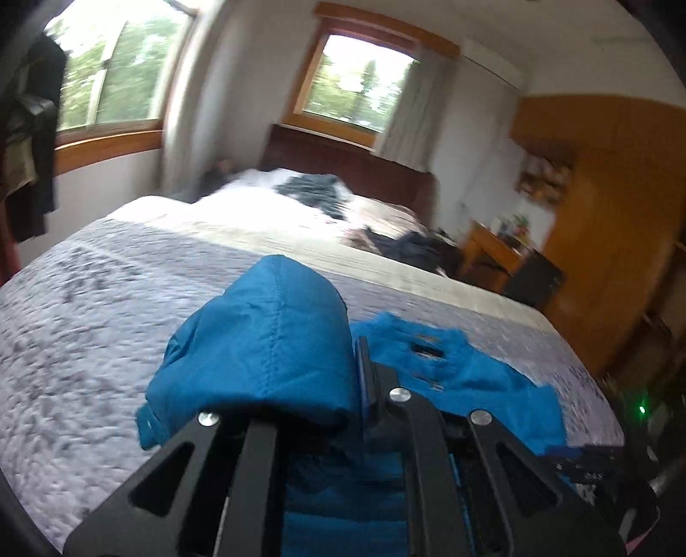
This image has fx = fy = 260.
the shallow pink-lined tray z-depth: not in view
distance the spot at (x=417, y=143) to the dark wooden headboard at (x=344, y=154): 0.8 metres
